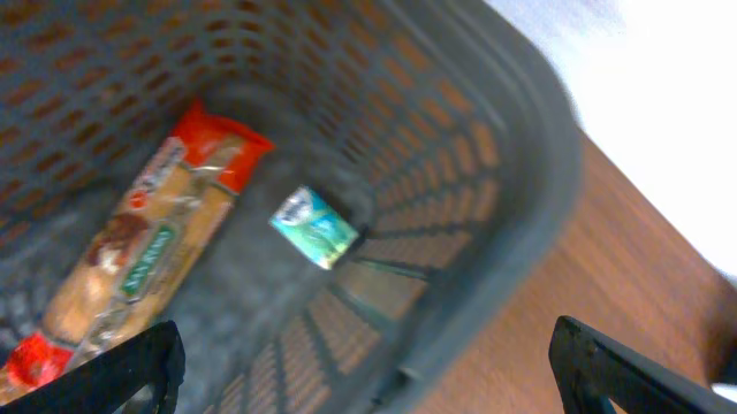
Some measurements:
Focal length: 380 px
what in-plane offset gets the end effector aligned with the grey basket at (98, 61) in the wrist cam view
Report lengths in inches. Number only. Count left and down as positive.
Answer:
(7.9, -1.9)
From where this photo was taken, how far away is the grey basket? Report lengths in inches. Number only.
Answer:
10.8
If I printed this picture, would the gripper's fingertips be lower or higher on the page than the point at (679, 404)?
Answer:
higher
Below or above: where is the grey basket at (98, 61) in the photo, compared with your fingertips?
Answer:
above
